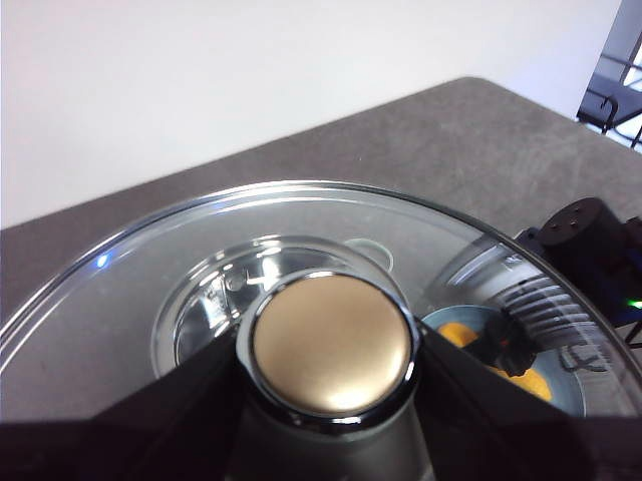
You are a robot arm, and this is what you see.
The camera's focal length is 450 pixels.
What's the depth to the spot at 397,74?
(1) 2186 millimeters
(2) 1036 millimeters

2

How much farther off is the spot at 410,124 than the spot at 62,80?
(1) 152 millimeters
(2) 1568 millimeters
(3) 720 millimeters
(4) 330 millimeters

4

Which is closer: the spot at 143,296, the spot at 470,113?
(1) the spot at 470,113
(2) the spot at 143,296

2

